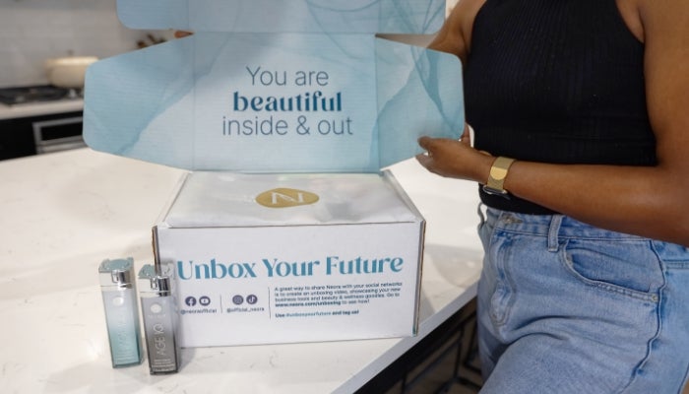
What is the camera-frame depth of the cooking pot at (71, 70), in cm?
286.9
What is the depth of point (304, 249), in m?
0.656
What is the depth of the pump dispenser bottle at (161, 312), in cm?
61.3
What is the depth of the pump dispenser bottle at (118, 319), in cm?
61.6
